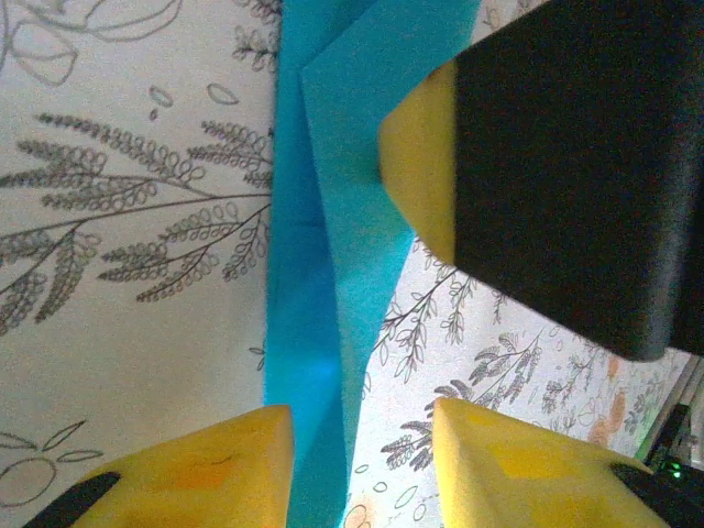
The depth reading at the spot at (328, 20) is 0.11 m.
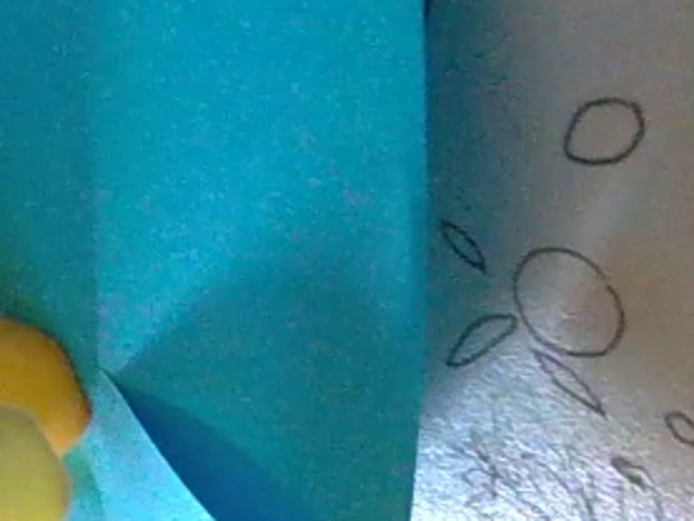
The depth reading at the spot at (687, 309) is 0.07 m.
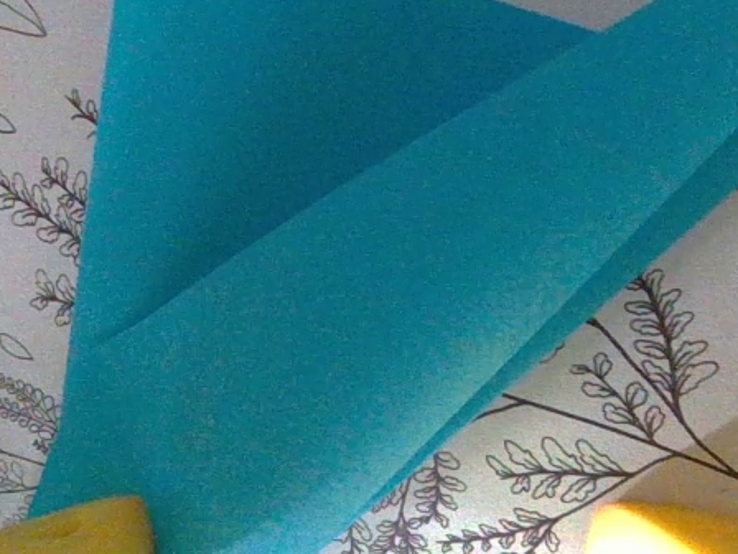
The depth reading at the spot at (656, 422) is 0.08 m.
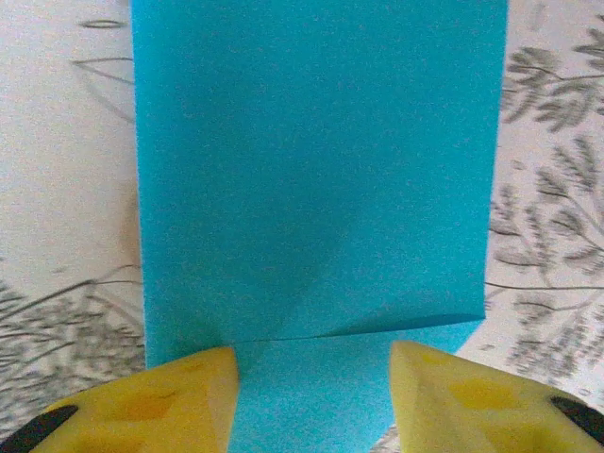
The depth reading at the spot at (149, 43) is 0.08 m.
